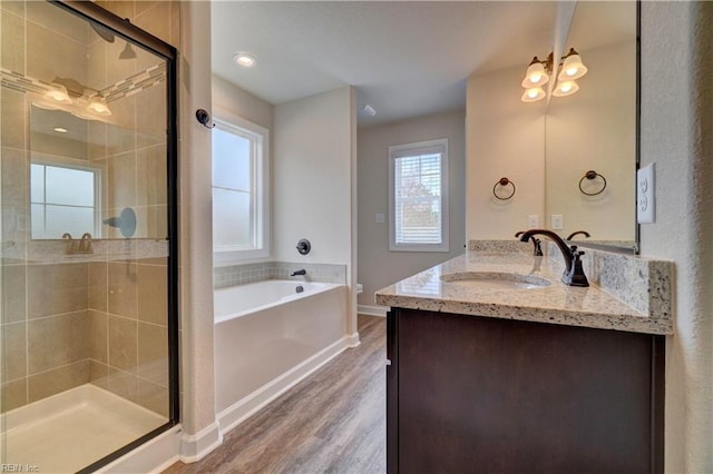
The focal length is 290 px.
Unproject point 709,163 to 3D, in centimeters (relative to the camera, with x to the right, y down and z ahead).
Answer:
(59, -12, 48)

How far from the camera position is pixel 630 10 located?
0.81m

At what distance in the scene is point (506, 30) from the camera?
1.99 metres

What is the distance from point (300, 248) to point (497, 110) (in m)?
2.21

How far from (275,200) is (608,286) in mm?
2871

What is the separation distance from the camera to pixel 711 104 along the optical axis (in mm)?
485

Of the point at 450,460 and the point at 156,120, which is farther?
the point at 156,120

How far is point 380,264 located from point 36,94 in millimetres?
3352

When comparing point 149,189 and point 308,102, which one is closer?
point 149,189

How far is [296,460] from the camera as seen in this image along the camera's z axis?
137 cm

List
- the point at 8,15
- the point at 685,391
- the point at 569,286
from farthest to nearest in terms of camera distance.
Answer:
the point at 8,15
the point at 569,286
the point at 685,391

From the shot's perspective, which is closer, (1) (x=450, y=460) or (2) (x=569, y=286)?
(1) (x=450, y=460)

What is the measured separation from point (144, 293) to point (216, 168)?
1.47m

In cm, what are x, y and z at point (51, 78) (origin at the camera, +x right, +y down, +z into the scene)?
(-180, -94, 170)

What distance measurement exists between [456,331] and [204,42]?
70.1 inches

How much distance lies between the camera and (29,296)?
164 centimetres

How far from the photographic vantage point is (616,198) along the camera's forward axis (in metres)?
0.98

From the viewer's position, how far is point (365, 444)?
1.47m

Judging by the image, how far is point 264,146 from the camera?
10.1ft

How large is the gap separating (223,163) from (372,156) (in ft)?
6.49

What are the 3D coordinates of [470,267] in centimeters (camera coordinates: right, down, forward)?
(57, 15, 144)

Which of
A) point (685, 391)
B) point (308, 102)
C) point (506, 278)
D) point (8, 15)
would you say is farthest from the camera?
point (308, 102)

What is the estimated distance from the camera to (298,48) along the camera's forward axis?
7.23 ft
